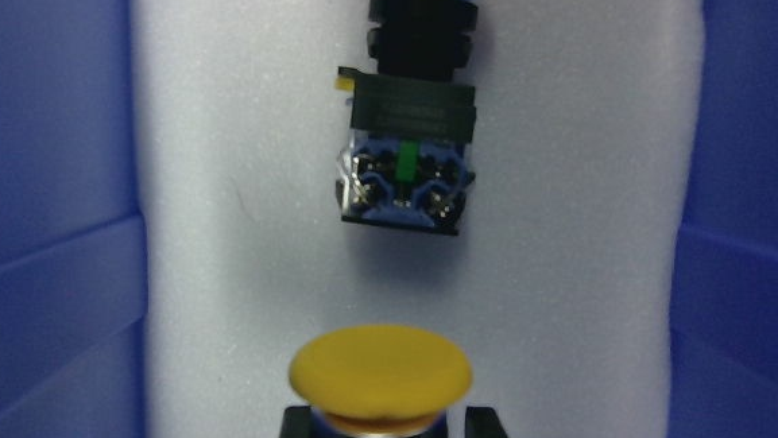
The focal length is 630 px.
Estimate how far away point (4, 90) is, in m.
0.13
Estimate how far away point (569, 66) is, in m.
0.19
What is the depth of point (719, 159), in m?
0.18
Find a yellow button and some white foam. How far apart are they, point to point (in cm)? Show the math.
Yellow button: at (380, 373), depth ≈ 12.8 cm
White foam: at (552, 286), depth ≈ 20.0 cm
Gap across the image ≈ 5.9 cm
Depth gap = 20.0 - 12.8 = 7.2 cm
Straight-line distance = sqrt(gap across the image^2 + depth gap^2) = sqrt(5.9^2 + 7.2^2) = 9.3 cm
